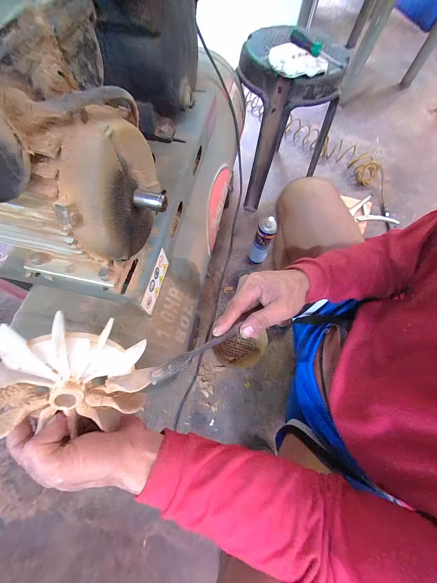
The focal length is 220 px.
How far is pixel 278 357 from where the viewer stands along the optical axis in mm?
720

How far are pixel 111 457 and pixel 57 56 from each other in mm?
346

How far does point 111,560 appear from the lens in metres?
0.52

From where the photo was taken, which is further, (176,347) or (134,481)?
(176,347)

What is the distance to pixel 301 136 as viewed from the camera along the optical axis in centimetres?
121.1

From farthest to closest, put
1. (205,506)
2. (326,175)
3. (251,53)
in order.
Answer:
(326,175)
(251,53)
(205,506)

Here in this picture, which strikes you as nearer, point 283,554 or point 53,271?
point 283,554

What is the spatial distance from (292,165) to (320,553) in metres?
1.29

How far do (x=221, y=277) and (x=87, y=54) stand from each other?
67.3 cm

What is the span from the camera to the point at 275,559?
0.21 metres

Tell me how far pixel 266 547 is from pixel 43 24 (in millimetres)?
478

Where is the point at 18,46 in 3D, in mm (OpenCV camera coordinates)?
(-137, -167, 147)

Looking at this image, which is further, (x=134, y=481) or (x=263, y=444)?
(x=263, y=444)

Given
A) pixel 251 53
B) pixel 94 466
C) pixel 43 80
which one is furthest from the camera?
pixel 251 53

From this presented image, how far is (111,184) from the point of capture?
0.20 meters

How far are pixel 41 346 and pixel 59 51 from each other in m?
0.24

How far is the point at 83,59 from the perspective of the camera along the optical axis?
190 millimetres

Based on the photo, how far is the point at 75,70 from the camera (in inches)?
7.31

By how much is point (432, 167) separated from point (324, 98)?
1074mm

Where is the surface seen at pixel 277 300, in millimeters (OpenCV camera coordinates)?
(75, 12, 271)

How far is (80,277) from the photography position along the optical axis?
29.7cm

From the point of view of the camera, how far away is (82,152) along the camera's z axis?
6.97 inches

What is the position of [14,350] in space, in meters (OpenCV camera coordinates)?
(-0.159, 0.046, 0.168)
